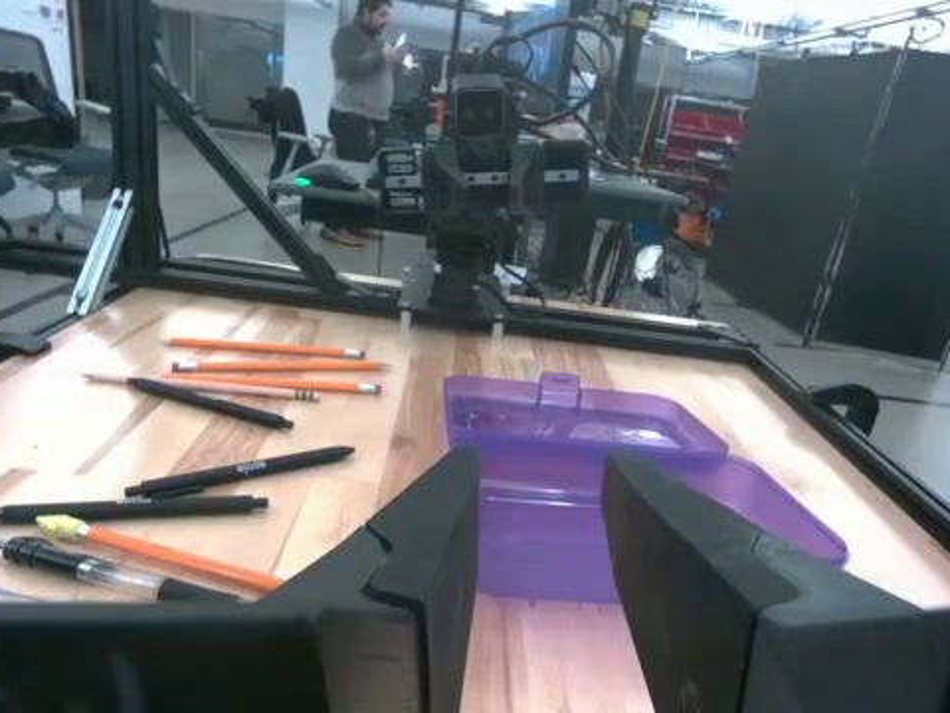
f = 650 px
Operator: With col = 1 - int(2 * x / width), which index would the black pen at (x=171, y=486) get, column 0 or column 1?
Robot: Column 1
Operator: Because of the black pen at (x=171, y=486), which side of the frame is the risky lane, right or left?
Robot: Left
